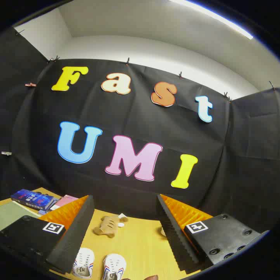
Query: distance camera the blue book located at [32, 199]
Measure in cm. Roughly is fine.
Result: The depth is 48 centimeters.
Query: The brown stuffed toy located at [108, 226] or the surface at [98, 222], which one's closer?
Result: The brown stuffed toy located at [108, 226] is closest.
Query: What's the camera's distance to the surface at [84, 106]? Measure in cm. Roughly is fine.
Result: Somewhere near 92 centimeters.
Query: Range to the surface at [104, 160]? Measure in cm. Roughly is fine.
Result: 88 centimeters or so.
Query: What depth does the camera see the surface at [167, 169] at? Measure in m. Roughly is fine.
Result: Maybe 0.92 meters.
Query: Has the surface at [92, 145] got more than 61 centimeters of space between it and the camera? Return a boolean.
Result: True
